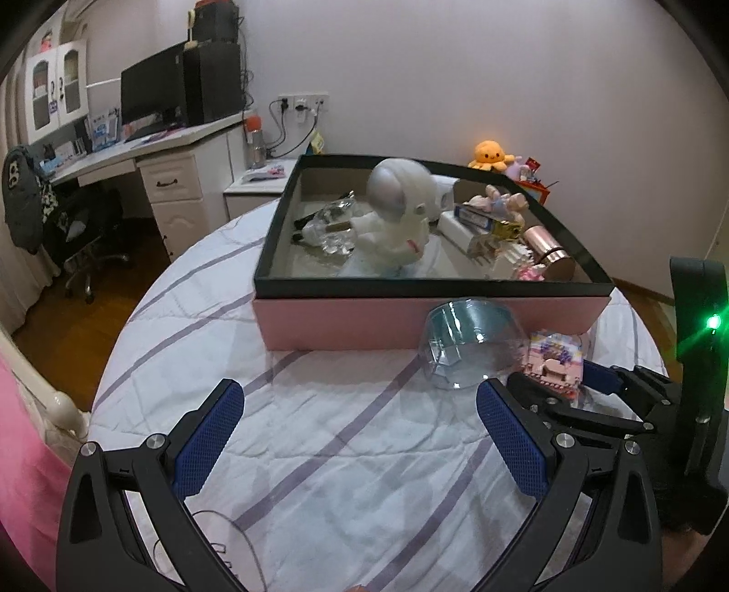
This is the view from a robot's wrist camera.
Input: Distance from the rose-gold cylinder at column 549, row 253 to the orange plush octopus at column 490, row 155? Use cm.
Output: Approx. 103.8 centimeters
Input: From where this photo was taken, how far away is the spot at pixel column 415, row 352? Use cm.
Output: Approx. 18.3 centimeters
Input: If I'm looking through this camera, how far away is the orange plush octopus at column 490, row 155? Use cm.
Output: Approx. 98.7 centimeters
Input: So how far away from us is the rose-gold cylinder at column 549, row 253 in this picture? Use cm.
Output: Approx. 21.3 centimeters
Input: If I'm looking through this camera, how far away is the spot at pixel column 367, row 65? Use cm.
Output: Approx. 91.7 centimeters
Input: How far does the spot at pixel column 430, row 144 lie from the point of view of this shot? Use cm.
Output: Approx. 114.6 centimeters
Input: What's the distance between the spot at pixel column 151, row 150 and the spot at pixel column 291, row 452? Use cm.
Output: Approx. 113.7 centimeters
